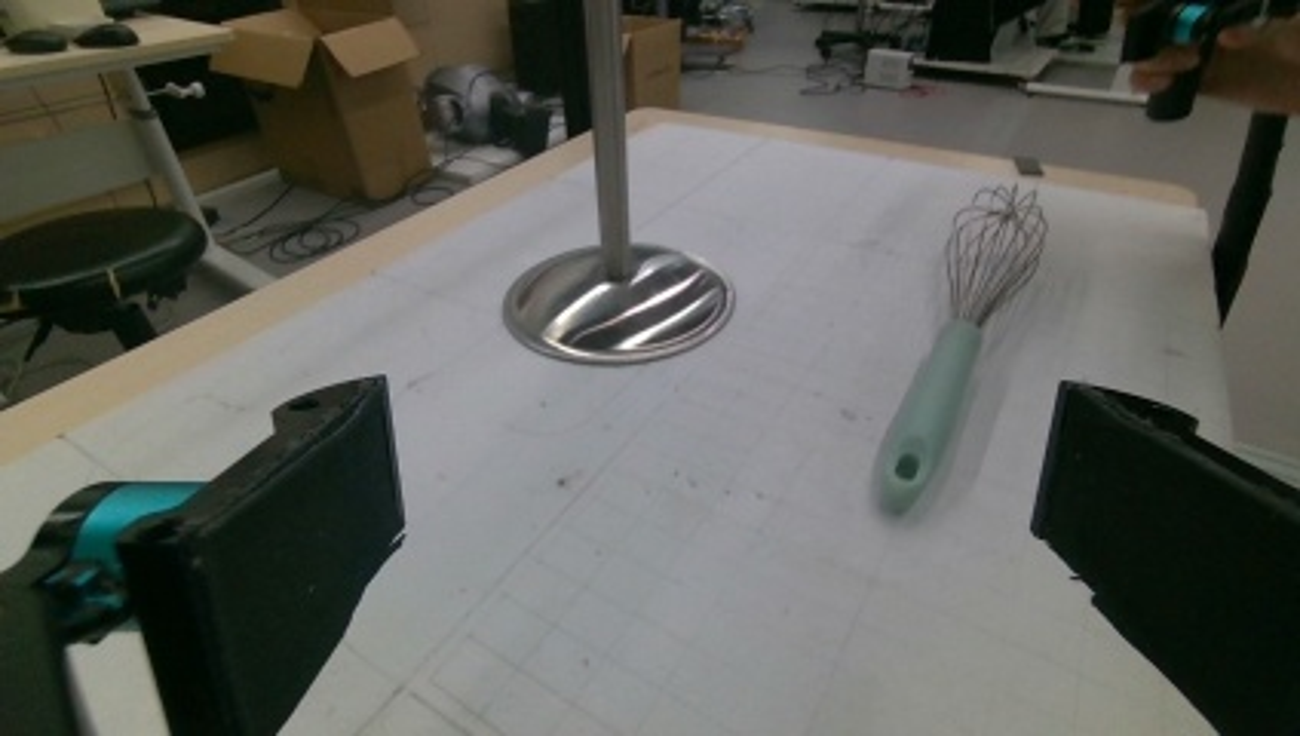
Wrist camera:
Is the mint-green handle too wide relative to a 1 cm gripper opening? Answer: Yep.
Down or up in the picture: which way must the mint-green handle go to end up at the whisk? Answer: Up.
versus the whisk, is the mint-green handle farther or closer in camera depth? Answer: Closer.
